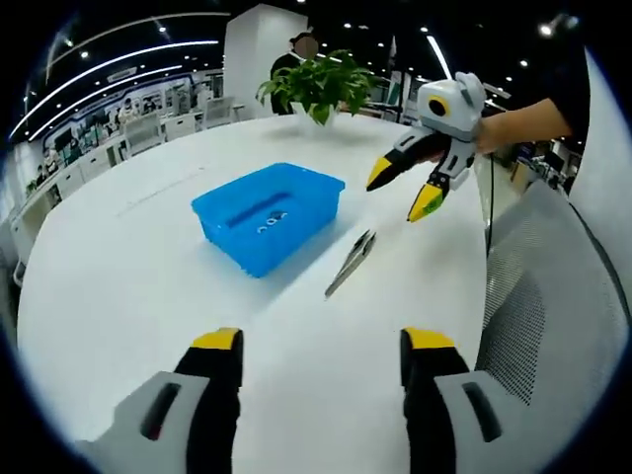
From where this photo was taken, how far away is the tweezers at <350, 262>? Answer in centimeters. Format: JSON
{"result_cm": 23}
Give the 3D distance separating the tweezers at <350, 262> and pixel <197, 325>. Answer in centimeters. Format: JSON
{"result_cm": 17}
In this picture, how far from the camera is pixel <399, 220>? Answer in centimeters. Format: JSON
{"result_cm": 31}
When you look at this photo, can you tell me which of the two, pixel <257, 162> or pixel <341, 385>, is positioned farther away from the camera that took it? Format: JSON
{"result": "pixel <257, 162>"}
